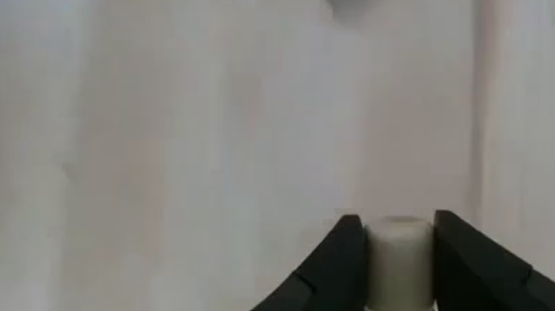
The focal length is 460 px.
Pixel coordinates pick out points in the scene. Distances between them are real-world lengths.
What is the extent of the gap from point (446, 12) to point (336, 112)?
0.219 feet

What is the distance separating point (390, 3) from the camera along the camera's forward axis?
0.658ft

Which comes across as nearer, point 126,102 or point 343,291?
point 343,291

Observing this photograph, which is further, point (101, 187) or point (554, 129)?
point (101, 187)

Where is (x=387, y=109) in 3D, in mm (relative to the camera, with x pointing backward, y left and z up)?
(-197, -49, 20)

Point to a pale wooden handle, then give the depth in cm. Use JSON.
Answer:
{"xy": [398, 262], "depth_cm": 8.9}

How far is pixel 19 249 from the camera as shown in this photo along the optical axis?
0.234m

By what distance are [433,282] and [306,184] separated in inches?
4.54

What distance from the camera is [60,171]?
23.3 centimetres

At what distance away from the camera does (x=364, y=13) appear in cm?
20.3

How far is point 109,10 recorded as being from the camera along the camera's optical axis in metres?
0.234

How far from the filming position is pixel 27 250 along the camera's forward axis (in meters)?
0.233

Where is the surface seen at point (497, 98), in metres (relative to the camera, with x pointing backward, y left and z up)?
(-0.186, -0.095, 0.025)

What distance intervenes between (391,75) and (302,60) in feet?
0.135

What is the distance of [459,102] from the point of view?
0.622 feet

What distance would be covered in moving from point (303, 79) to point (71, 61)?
0.374 ft

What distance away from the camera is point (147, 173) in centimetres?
22.2

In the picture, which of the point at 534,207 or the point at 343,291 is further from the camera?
the point at 534,207
